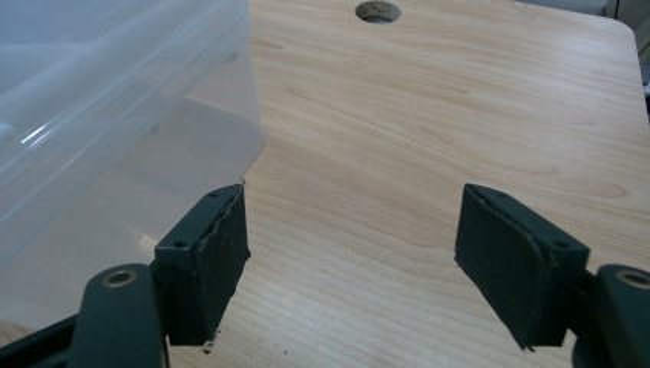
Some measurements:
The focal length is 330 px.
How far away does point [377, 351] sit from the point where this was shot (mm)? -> Roughly 167 mm.
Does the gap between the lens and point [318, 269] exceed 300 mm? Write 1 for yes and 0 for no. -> 0
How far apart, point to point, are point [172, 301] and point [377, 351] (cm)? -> Best guess: 13.0 cm.
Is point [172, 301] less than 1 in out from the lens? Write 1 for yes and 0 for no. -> 0
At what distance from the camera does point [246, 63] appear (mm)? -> I'd say 192 mm.
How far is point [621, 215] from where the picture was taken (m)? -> That's 0.211 m.
